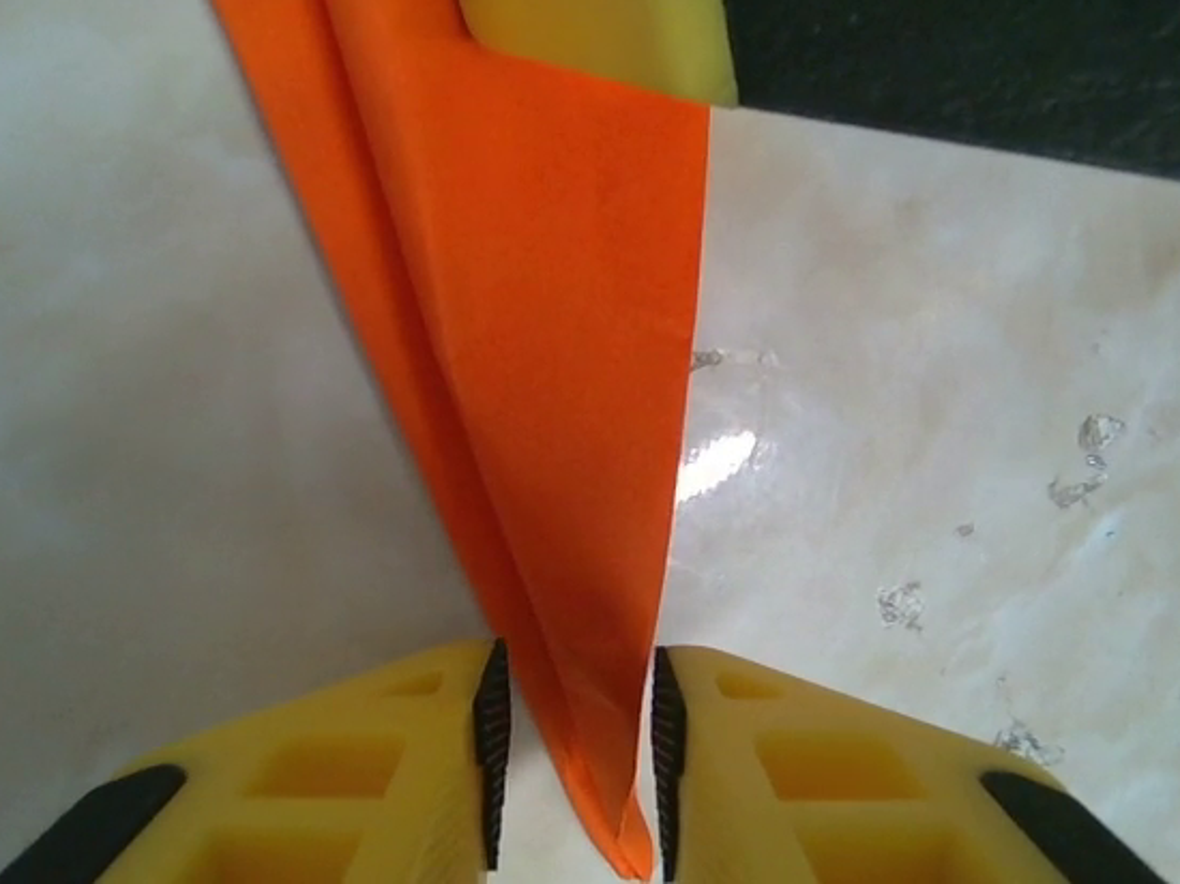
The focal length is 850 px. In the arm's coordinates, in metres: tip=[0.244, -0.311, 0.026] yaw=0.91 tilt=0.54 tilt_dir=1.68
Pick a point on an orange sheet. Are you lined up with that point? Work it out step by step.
Orange sheet: at (500, 207)
Spot straight below the gripper: (549, 650)
Error right in the picture ≈ -0.007 m
Error up in the picture ≈ 0.053 m
Picture right, in the arm's axes = (cos(yaw), sin(yaw)) = (cos(0.91), sin(0.91)) = (0.614, 0.790)
Picture up, in the arm's axes = (-sin(yaw), cos(yaw)) = (-0.790, 0.614)
Move = error right · picture right + error up · picture up = -0.007 · (0.614, 0.790) + 0.053 · (-0.790, 0.614) = (-0.046, 0.027) m
Target = tip + move = (0.244, -0.311) + (-0.046, 0.027) = (0.198, -0.284) m
Length of the move = √((-0.046)² + 0.027²) = 0.053 m
Lined up (within 0.02 m)? 0.053 ≥ 0.02, so no
